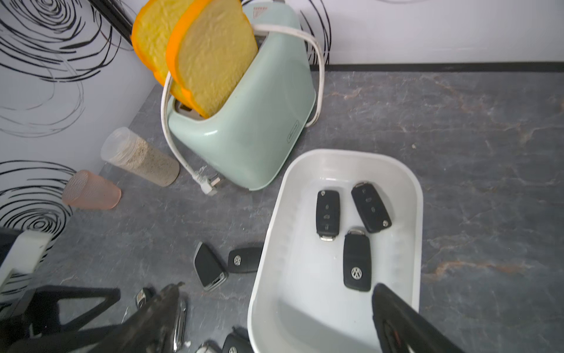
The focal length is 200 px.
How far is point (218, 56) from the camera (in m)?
0.203
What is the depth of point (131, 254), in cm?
40.0
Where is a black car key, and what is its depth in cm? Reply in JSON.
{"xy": [371, 207], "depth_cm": 27.1}
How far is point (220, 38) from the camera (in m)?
0.196
